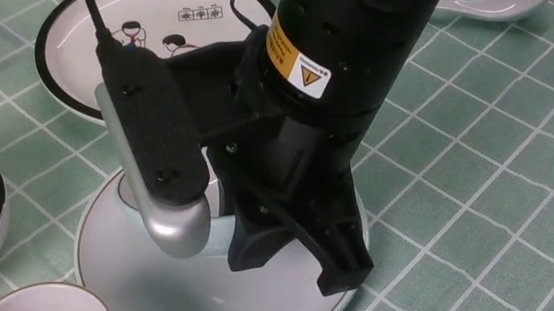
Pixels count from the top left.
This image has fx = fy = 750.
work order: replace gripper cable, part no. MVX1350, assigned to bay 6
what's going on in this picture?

a black robot gripper is reaching down over some dishes on a green tablecloth with a white grid pattern.

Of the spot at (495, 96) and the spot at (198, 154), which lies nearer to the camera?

spot at (198, 154)

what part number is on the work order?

the part number is MVX1350.

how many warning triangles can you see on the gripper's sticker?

just one

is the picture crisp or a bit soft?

a bit soft and grainy

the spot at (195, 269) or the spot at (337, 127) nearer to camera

spot at (337, 127)

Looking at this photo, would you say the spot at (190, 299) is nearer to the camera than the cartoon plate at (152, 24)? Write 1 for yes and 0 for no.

1

